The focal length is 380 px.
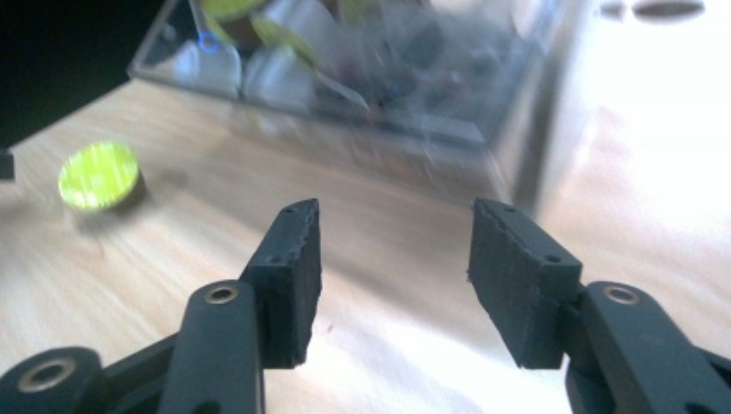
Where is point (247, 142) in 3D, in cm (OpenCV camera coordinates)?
(-9.7, -5.3, 31.1)

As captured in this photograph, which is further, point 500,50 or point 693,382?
point 500,50

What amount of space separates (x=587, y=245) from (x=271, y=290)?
0.161 meters

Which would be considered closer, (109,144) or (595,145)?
(595,145)

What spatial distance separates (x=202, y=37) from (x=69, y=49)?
41.2 cm

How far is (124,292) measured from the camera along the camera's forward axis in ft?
0.717

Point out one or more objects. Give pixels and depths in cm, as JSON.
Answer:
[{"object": "organiser", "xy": [362, 78], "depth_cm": 17.4}, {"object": "capsule", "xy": [100, 175], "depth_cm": 25.7}]

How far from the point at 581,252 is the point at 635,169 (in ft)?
0.223

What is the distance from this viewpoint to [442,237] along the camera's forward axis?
198mm

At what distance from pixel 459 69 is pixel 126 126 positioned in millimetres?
369

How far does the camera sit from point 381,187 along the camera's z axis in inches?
9.28

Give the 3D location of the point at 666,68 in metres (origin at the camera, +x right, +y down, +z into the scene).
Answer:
(0.211, -0.097, 0.260)

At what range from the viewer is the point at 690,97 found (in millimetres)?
233

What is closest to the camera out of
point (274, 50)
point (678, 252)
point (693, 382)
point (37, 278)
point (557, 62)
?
point (693, 382)

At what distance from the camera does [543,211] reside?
0.630ft

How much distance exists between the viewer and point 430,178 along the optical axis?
0.202 metres

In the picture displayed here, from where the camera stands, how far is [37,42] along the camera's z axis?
1.676 ft

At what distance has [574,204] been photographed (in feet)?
0.637
